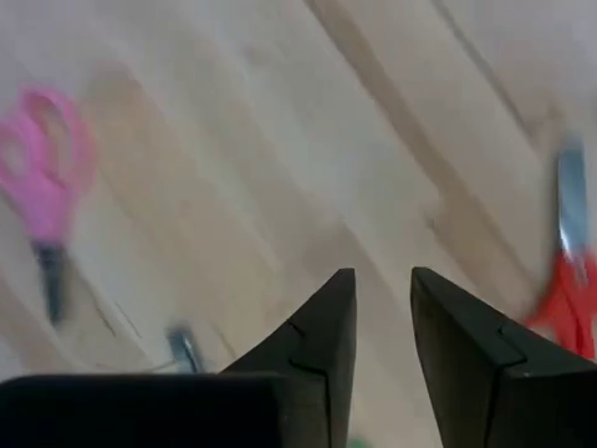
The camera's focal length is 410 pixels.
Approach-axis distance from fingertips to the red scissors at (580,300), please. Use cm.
~6.2 centimeters
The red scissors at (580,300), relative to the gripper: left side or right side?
Right
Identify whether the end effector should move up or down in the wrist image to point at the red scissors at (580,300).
Down
